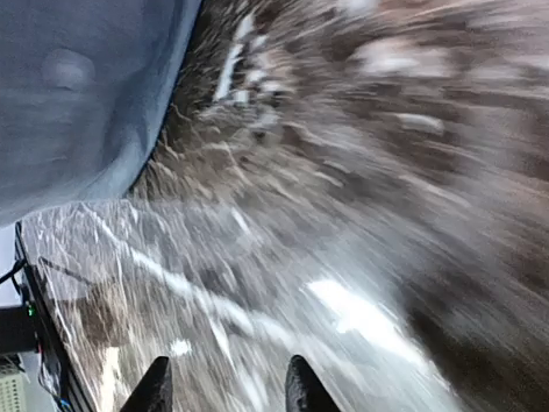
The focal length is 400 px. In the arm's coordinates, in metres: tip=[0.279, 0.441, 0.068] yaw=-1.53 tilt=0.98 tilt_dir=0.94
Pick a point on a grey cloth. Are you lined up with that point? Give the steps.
Grey cloth: at (30, 13)
Where the gripper would land if lowered straight down: (334, 333)
Error right in the image ≈ -0.074 m
Error up in the image ≈ 0.118 m
Image right, in the arm's axes = (cos(yaw), sin(yaw)) = (cos(-1.53), sin(-1.53)) = (0.041, -0.999)
Image up, in the arm's axes = (-sin(yaw), cos(yaw)) = (0.999, 0.041)
Move = error right × image right + error up × image up = -0.074 × (0.041, -0.999) + 0.118 × (0.999, 0.041) = (0.115, 0.079) m
Goal = tip + move = (0.279, 0.441) + (0.115, 0.079) = (0.394, 0.520) m
Length of the move = √(0.115² + 0.079²) = 0.140 m
Lined up (within 0.02 m)? 0.140 ≥ 0.02, so no
